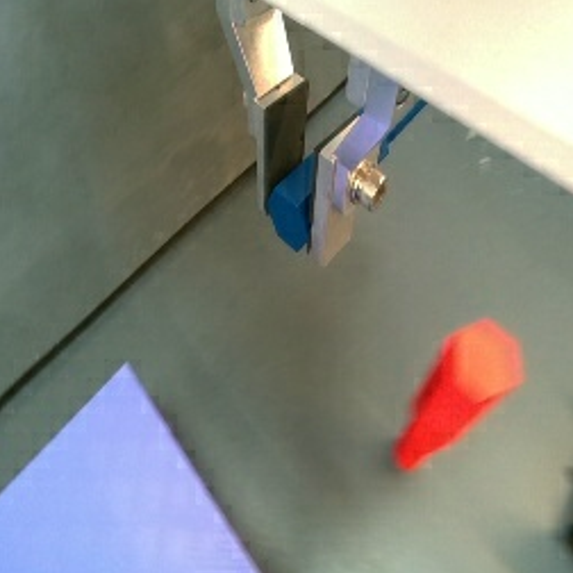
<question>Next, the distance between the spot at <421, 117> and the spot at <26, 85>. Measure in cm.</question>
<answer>31.0 centimeters</answer>
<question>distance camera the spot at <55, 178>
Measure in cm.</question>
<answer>22.6 centimeters</answer>
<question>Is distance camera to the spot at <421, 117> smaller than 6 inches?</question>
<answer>No</answer>
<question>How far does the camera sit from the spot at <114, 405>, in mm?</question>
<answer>168 millimeters</answer>
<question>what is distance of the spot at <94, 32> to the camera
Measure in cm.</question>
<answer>23.1 centimeters</answer>
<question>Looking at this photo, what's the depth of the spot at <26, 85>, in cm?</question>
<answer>21.4 centimeters</answer>
